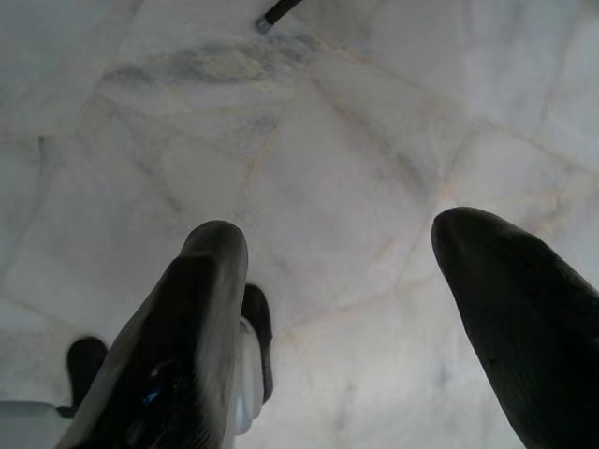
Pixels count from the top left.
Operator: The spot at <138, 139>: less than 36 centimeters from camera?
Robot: No
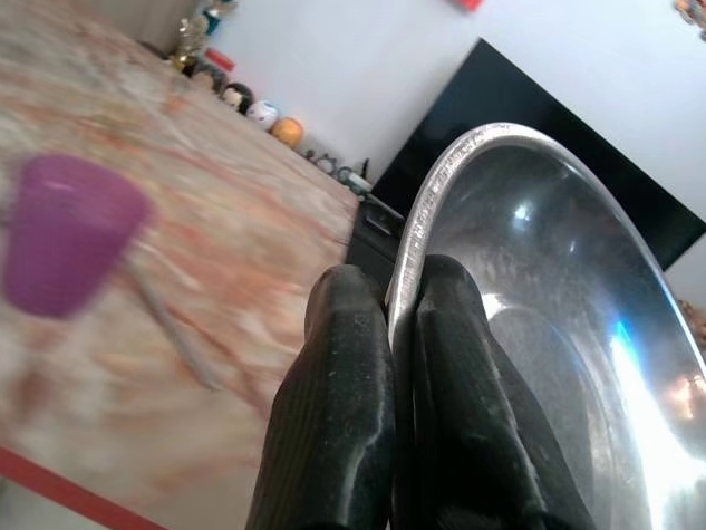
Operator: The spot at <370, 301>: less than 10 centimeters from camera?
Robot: Yes
